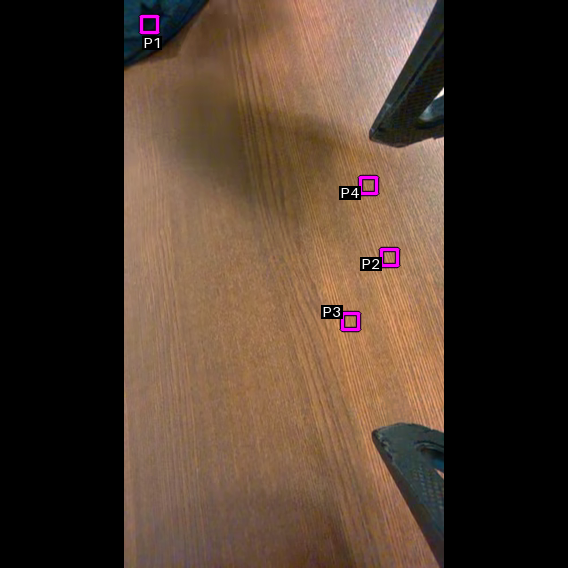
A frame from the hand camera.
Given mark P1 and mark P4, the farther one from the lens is mark P1.
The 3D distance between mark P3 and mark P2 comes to 6.7 centimeters.
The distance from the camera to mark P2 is 26.0 centimeters.
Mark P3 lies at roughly 26.5 centimeters from the camera.
